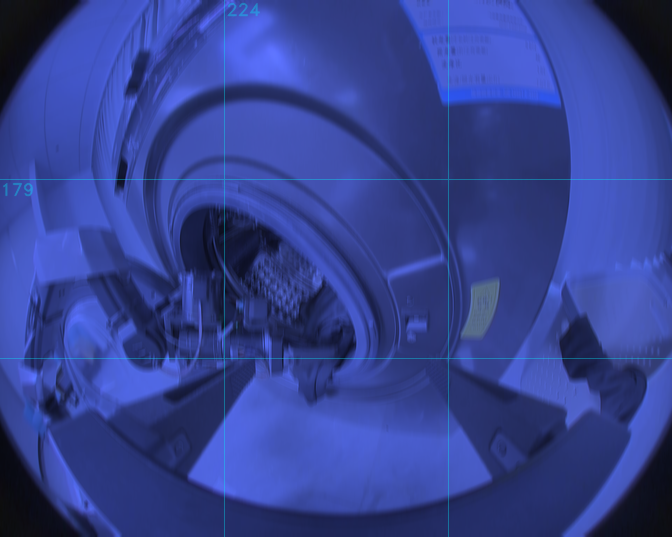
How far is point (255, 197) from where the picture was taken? 123 mm
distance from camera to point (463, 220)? 81 mm
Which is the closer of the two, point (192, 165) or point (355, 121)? point (355, 121)
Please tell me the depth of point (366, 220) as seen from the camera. 107 mm
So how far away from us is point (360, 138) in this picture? 78 mm
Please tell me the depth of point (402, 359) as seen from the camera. 171 mm
